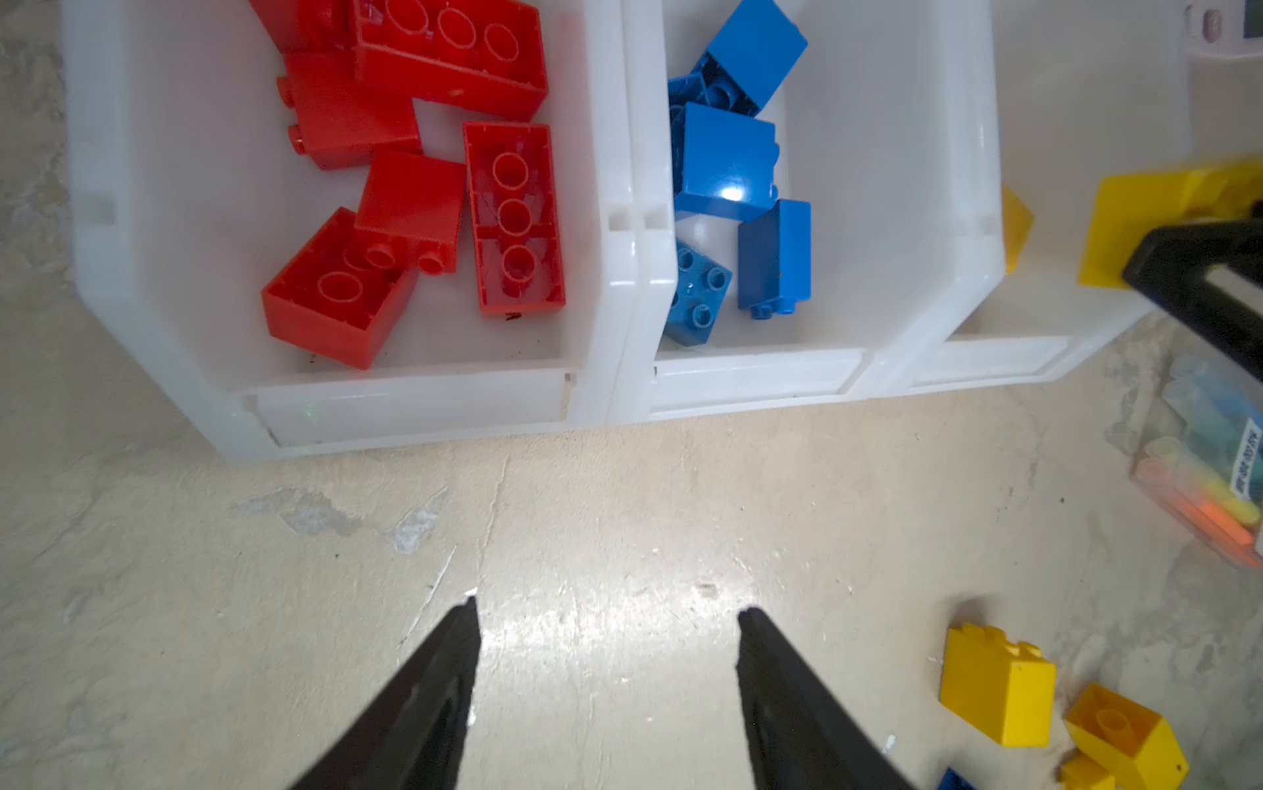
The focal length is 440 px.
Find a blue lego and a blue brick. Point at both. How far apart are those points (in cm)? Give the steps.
Blue lego: at (773, 239), depth ≈ 18.6 cm
Blue brick: at (730, 152), depth ≈ 16.9 cm
Gap in the image plane ≈ 3.5 cm
Depth gap = 18.6 - 16.9 = 1.7 cm
Distance = √(gap in the image plane² + depth gap²) = √(3.5² + 1.7²) = 3.9 cm
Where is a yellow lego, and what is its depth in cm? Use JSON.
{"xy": [997, 676], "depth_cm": 21.9}
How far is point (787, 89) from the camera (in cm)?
21.4
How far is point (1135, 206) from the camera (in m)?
0.18
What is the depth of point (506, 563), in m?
0.18
